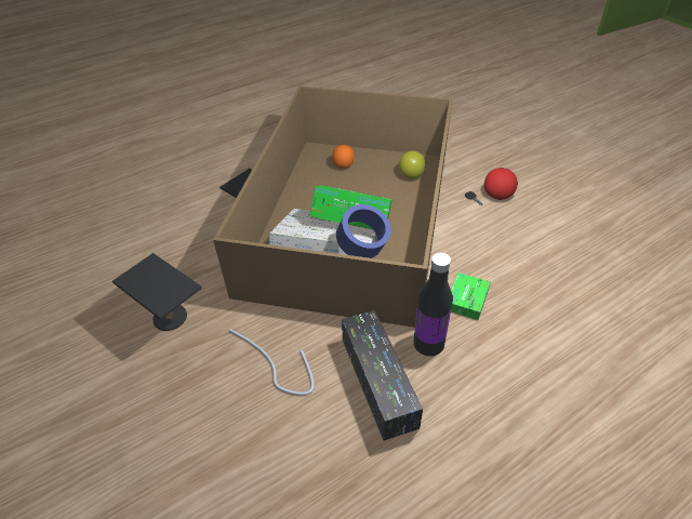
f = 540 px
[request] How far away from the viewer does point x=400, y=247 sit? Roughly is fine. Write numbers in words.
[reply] one hundred twenty-two centimetres
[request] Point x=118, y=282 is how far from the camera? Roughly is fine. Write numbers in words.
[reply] one hundred two centimetres
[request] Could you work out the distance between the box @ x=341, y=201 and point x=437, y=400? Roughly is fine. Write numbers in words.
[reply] forty-four centimetres
